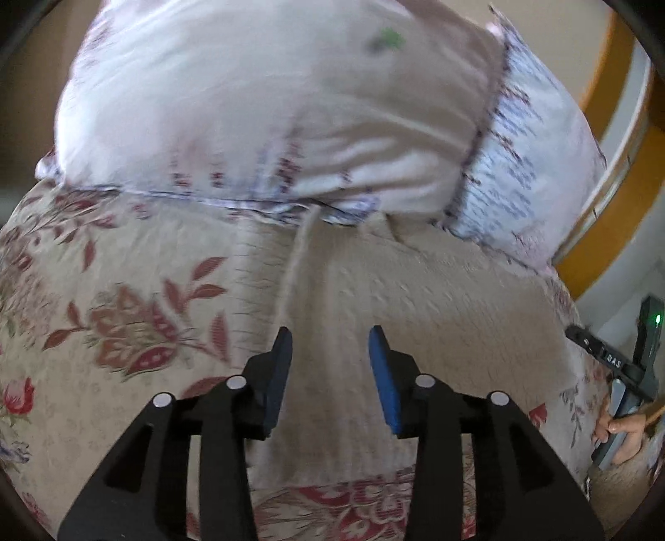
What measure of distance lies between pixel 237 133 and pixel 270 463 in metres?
0.228

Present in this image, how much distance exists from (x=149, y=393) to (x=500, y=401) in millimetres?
173

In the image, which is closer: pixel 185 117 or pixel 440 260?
pixel 185 117

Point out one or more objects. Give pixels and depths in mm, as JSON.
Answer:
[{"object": "floral bedspread", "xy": [125, 300], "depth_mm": 141}, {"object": "beige cloth", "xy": [374, 300], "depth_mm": 219}]

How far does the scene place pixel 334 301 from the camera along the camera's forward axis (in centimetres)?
20.3

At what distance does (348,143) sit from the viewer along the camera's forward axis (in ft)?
0.668

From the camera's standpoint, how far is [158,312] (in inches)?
5.83

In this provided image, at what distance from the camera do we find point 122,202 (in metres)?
0.194

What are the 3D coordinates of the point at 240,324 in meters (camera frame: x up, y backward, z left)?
(-0.036, -0.168, 0.063)

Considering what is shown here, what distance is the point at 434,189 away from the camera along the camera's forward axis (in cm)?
26.6

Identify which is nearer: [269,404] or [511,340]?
[269,404]

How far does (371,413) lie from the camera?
149 mm

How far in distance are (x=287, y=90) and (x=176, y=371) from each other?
21.1 cm

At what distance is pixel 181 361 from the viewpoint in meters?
0.134

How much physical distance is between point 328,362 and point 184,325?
0.335 ft

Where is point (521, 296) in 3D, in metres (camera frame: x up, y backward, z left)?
(-0.040, -0.330, -0.309)

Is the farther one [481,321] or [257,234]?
[481,321]

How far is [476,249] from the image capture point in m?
0.335
